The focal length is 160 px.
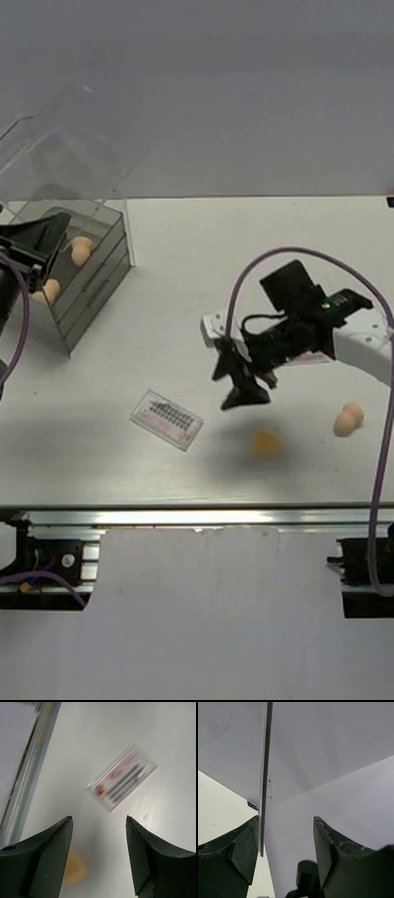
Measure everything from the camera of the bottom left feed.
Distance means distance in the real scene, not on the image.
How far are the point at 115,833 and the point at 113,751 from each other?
15.1 cm

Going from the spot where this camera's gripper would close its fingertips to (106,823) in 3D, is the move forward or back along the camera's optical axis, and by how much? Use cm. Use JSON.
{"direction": "forward", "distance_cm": 13.2}

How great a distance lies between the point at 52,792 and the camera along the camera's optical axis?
29.6cm

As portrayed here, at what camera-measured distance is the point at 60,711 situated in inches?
12.53

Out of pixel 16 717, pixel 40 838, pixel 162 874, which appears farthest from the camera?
pixel 16 717

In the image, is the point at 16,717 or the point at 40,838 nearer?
the point at 40,838

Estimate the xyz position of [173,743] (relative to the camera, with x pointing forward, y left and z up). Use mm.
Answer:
(294, -142, 106)

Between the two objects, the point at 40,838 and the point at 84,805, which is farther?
the point at 84,805

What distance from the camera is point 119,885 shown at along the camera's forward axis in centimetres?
26.4

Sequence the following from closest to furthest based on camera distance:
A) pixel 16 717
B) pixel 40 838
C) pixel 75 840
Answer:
pixel 40 838
pixel 75 840
pixel 16 717

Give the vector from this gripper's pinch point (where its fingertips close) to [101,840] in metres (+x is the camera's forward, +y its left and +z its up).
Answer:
(0.128, -0.004, -0.051)

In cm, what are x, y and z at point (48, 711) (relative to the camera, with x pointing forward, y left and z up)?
(31.9, 9.7, 17.5)

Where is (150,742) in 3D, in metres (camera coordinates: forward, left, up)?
(0.297, -0.098, 0.108)

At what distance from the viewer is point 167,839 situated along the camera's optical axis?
0.269 m

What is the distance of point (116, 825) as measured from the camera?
11.00 inches

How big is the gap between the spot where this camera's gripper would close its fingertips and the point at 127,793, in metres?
0.150

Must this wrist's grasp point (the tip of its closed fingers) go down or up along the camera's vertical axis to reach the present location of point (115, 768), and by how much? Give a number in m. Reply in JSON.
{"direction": "up", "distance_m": 0.076}

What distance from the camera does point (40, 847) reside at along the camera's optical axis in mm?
81

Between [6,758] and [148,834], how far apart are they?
304 millimetres

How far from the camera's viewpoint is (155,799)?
0.281 m

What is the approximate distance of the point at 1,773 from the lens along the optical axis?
0.986 feet

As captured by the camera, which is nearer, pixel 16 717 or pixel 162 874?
pixel 162 874

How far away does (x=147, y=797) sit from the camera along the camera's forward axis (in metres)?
0.282

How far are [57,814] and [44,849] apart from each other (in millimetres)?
210

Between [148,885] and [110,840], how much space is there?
8.00 inches

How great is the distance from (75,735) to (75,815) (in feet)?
0.500

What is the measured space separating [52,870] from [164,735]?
30.2 cm
